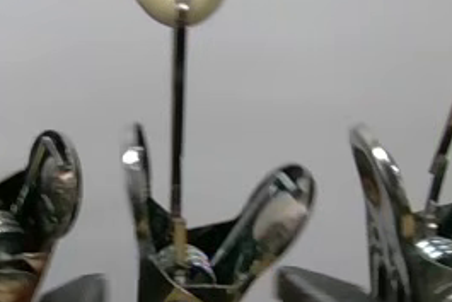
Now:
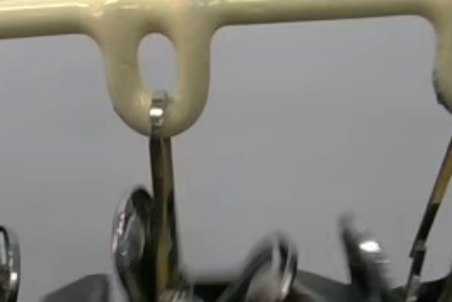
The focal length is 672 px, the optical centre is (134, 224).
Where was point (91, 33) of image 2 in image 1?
moved
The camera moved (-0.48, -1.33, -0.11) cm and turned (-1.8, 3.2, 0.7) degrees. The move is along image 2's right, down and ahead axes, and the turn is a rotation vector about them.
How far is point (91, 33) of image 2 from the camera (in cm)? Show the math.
Same point in image 1: it moved, so can't triangulate
Estimated depth ~ 10.3 cm
